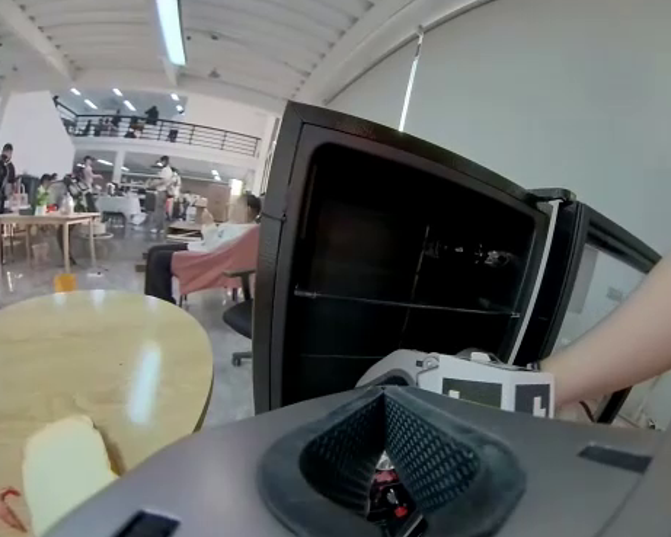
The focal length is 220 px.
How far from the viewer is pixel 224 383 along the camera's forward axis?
120.5 cm

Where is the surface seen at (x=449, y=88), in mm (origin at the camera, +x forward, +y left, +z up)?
(955, -598, 1058)

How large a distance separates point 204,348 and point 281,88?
3.844 metres

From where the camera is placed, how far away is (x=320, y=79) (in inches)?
88.33

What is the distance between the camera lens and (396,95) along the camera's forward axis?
53.92 inches

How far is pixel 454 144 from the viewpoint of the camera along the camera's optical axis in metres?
0.944

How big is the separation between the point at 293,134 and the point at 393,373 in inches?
10.17

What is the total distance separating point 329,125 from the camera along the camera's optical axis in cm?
19.3

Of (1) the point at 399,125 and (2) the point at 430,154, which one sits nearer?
(2) the point at 430,154

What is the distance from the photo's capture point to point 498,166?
74.4 cm

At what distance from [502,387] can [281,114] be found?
167.69 inches

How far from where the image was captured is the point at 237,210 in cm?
198.3

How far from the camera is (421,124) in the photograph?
1151mm

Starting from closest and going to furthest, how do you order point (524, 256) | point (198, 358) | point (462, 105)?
point (524, 256) → point (198, 358) → point (462, 105)

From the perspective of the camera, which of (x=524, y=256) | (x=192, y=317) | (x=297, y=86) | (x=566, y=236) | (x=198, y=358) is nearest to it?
(x=566, y=236)

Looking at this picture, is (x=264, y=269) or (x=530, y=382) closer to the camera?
(x=530, y=382)

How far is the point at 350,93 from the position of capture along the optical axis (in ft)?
6.691

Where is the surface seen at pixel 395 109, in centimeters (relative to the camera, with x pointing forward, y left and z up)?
(137.6, -38.9, 116.8)

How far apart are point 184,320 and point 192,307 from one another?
1.942 metres

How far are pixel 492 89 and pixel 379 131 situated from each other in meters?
1.140

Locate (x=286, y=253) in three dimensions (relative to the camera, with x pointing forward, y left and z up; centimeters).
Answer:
(21.0, 4.7, 1.4)

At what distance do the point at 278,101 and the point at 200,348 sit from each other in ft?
13.434

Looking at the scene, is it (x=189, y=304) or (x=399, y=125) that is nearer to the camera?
(x=399, y=125)
